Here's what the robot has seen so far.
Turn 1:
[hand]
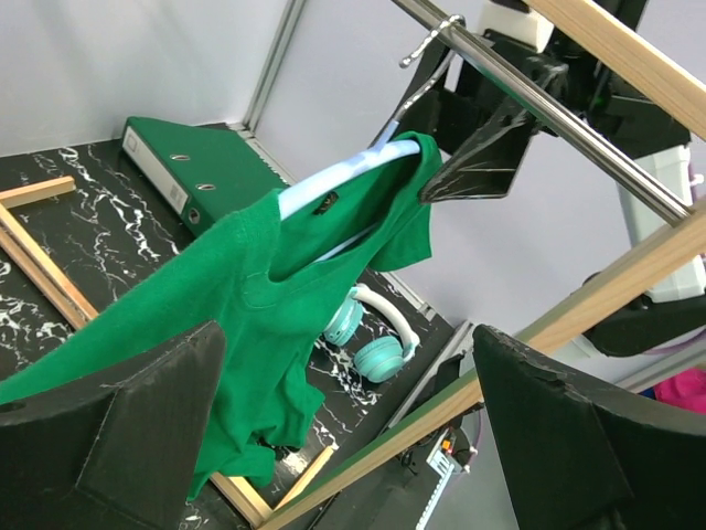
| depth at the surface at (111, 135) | 81.6 cm. |
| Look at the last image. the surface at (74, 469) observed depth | 6.6 cm. |
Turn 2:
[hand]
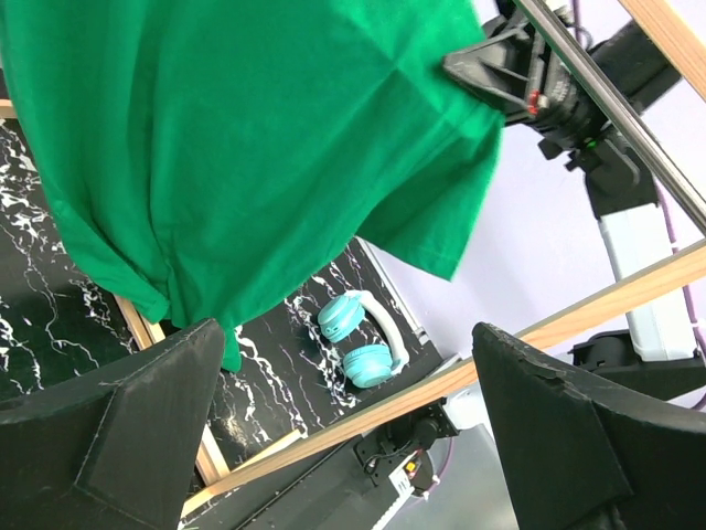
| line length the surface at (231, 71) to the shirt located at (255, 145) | 5.7 cm. |
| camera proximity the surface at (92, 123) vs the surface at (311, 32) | The surface at (311, 32). |
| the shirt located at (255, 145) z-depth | 35.0 cm. |
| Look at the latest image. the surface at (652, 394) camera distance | 47.0 cm. |
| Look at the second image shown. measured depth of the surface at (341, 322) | 72.5 cm. |
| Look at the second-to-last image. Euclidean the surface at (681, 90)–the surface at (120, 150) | 88.0 cm. |
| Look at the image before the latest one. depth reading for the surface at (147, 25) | 71.0 cm. |
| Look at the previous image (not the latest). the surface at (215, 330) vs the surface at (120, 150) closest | The surface at (215, 330). |
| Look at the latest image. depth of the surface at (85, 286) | 55.2 cm. |
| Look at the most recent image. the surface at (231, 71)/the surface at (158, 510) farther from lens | The surface at (231, 71). |
